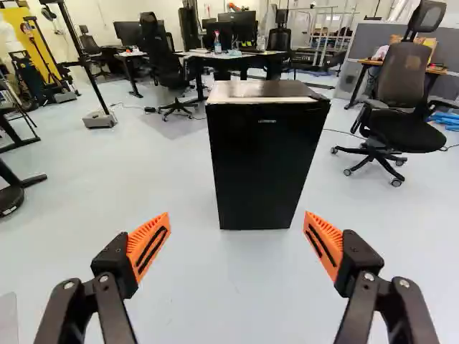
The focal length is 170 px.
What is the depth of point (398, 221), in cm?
116.2
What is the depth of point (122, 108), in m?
3.081
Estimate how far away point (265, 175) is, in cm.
84.1
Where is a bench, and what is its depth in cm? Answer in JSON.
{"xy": [268, 53], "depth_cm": 229.4}
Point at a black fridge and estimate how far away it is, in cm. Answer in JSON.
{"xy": [268, 160], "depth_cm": 78.6}
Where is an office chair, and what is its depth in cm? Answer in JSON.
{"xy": [401, 129], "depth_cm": 127.6}
